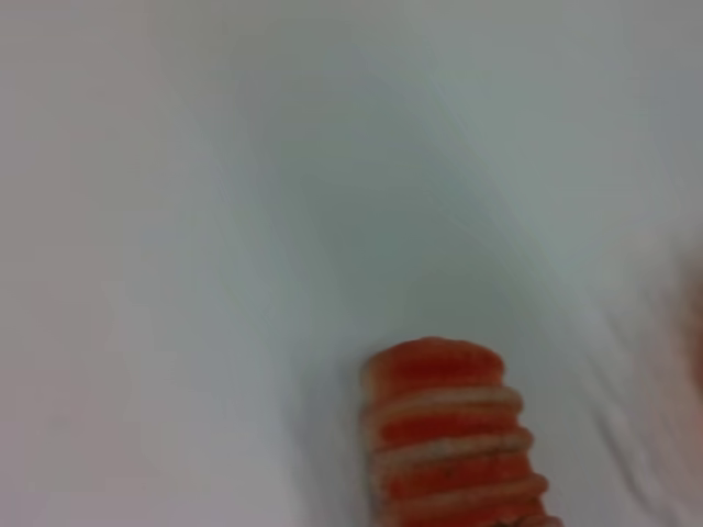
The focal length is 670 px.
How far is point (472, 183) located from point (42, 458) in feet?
0.730

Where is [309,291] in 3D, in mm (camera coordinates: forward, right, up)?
(276, -14, -10)

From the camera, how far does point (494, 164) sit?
34.2 centimetres

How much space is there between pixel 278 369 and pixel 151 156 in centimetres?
10.2

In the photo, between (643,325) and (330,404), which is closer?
(330,404)

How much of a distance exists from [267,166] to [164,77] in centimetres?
5.9

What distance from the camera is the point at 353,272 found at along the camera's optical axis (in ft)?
0.940

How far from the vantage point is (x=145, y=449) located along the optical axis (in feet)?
0.750

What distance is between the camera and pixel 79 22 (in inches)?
11.40

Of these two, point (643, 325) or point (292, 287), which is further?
point (643, 325)

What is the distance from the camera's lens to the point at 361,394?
0.853 ft

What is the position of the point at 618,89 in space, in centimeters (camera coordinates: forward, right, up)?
(40.3, 16.4, 10.6)

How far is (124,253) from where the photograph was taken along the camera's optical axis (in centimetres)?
25.4

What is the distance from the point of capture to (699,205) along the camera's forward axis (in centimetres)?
38.2

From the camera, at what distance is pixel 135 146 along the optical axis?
274mm

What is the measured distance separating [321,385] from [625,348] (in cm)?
15.5

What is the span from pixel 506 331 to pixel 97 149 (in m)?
0.190

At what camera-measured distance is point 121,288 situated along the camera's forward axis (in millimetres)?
248

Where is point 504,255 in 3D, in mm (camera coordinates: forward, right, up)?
(319, 76, 5)

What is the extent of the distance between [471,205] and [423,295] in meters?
0.060

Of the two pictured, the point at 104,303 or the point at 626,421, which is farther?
the point at 626,421
